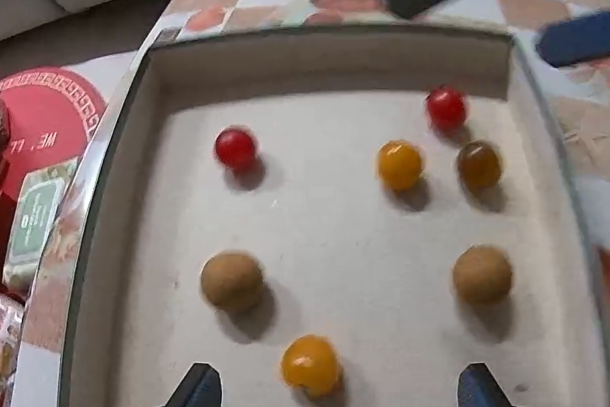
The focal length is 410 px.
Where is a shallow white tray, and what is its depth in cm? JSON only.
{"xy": [336, 57], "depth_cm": 20.7}
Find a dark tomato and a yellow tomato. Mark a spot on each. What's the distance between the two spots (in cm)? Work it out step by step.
Dark tomato: pixel (477, 164), depth ≈ 17.2 cm
Yellow tomato: pixel (311, 364), depth ≈ 14.1 cm
Gap across the image ≈ 10.7 cm
Depth gap = 17.2 - 14.1 = 3.1 cm
Total distance = √(gap across the image² + depth gap²) = √(10.7² + 3.1²) = 11.1 cm
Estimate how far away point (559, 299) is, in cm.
16.5
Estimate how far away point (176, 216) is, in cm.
18.5
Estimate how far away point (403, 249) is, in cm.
17.5
